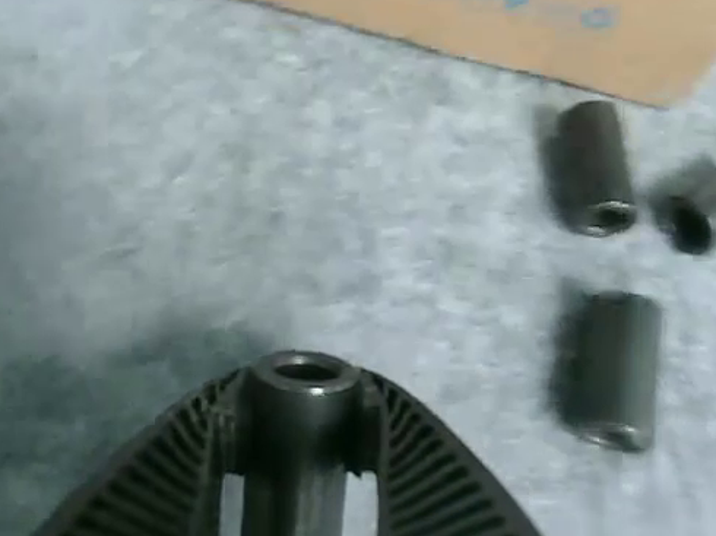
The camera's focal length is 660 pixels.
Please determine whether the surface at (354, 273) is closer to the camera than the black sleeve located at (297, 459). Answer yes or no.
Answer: no
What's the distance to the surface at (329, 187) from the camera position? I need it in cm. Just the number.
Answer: 17.7
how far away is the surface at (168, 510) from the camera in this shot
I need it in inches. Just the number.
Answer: 3.4
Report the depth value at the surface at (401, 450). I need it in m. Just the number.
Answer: 0.102
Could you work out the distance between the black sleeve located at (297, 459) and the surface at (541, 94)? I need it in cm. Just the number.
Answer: 14.0
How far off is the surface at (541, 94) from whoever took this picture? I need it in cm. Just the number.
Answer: 20.1
